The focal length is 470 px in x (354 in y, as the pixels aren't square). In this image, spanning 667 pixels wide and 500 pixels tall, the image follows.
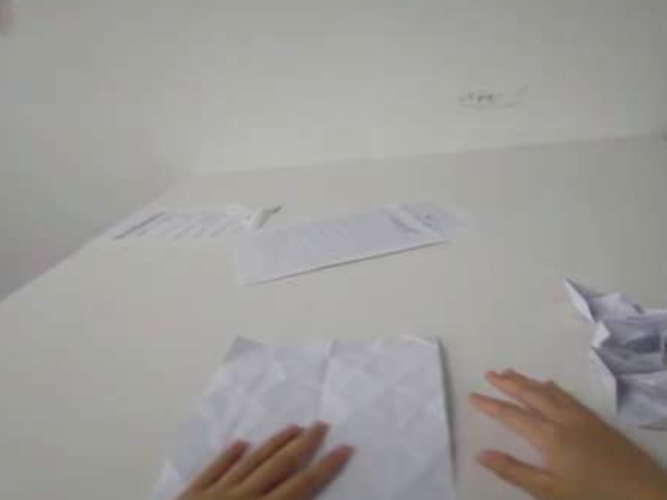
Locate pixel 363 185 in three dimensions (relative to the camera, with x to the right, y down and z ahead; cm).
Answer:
(6.8, -18.3, 100.3)

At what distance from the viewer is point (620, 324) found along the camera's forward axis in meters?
0.408

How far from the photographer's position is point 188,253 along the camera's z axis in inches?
30.33

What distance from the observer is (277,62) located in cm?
111.1

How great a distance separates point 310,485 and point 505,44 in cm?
117.8

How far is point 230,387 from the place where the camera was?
1.474 ft

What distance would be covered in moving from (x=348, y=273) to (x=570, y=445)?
409mm

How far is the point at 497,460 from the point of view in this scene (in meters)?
0.305

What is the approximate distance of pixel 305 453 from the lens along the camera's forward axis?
14.14 inches

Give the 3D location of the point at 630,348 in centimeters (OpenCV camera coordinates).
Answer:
(25.9, 11.4, 38.1)

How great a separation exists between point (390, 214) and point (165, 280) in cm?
37.8

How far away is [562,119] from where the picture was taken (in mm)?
1060

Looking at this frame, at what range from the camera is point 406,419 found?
376 mm

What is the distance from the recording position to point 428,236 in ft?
2.323

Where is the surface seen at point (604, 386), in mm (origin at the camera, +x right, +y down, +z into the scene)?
(220, 147, 359)

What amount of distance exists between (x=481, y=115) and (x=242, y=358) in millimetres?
938
